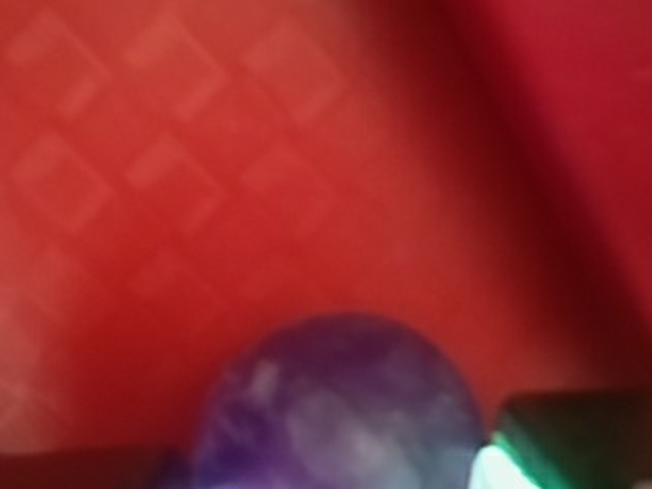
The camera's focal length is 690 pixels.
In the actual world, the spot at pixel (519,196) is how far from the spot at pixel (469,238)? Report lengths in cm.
roughly 0.7 cm
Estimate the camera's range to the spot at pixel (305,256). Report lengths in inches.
Looks like 3.1 in.
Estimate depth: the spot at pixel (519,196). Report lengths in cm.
I'd estimate 7.7 cm.
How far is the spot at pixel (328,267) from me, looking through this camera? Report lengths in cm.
Roughly 7.9 cm from the viewpoint.
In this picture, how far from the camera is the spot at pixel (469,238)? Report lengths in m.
I'd estimate 0.078 m.
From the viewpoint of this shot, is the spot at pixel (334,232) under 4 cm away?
nope
